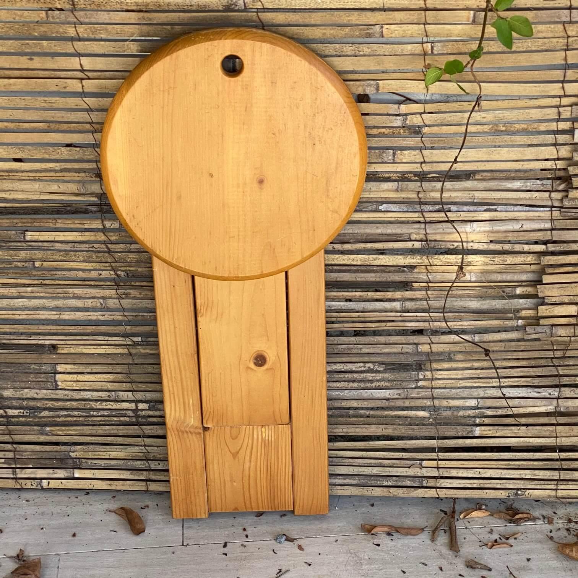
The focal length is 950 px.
Q: Would the wooden leg at column 180, row 389 make it through a 0.35 ft-wide passage?
A: yep
Q: How far does the wooden leg at column 180, row 389 lie from the point of view of this shot? In feet, please. Round it. Tell me briefly.
A: 4 ft.
Q: From the image, estimate how long the folded wooden stool at column 237, row 254 really is. In feet, please. Round it. Tell me briefly.
A: Approximately 2 ft.
Q: Estimate how far from the lens the folded wooden stool at column 237, row 254 is. In feet, please. Round it. Tell me briefly.
A: 4 ft from the camera.
